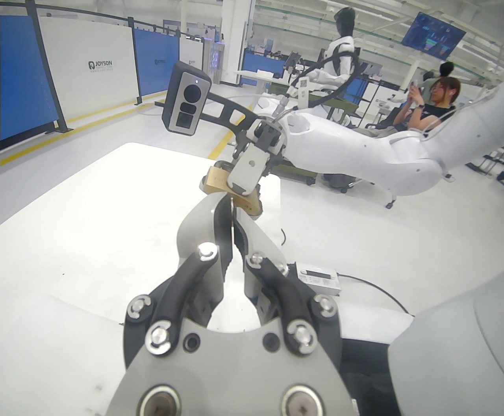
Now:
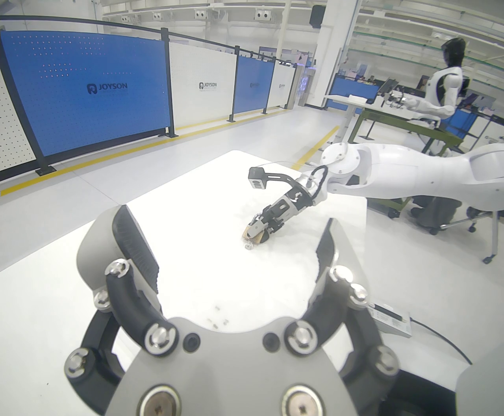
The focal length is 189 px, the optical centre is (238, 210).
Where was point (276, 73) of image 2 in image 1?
[183, 48]
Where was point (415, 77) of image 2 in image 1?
[316, 50]
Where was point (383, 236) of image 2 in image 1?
[305, 203]
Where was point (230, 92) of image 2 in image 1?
[132, 71]
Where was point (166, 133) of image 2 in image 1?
[55, 128]
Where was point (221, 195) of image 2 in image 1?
[104, 208]
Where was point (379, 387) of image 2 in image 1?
on the gripper
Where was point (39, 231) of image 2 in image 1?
out of view
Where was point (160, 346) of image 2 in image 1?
on the gripper
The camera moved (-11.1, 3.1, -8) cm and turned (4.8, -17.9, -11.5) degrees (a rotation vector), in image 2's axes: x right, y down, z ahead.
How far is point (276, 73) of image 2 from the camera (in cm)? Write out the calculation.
Match in image 1: (183, 48)
Lens distortion: too large to triangulate
Depth ≈ 408.9 cm
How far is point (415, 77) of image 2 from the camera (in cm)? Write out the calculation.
Match in image 1: (316, 50)
Lens distortion: too large to triangulate
Depth ≈ 382.3 cm
